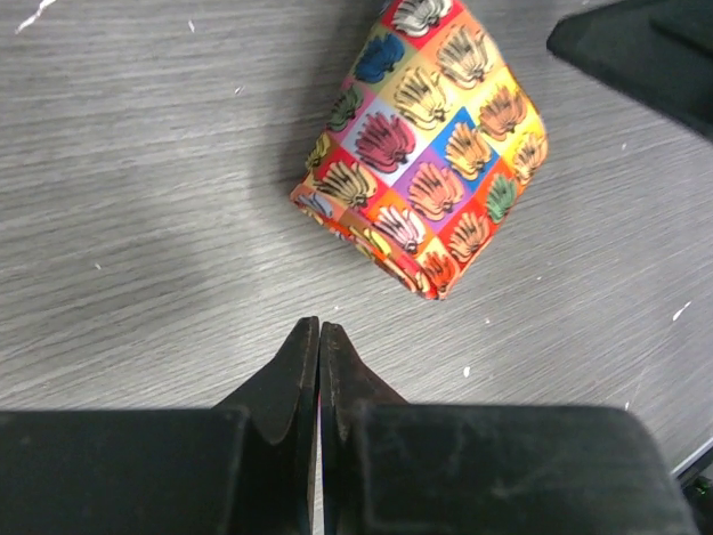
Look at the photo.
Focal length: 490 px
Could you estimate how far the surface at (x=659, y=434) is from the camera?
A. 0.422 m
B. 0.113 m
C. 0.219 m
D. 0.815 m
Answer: A
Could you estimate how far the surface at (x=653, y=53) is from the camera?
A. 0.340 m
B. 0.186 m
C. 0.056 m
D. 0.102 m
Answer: B
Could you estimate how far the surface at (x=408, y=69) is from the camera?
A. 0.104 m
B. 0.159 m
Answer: B
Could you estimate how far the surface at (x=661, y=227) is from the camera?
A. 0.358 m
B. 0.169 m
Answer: A
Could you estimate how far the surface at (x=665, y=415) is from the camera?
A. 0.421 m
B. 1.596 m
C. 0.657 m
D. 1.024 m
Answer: A
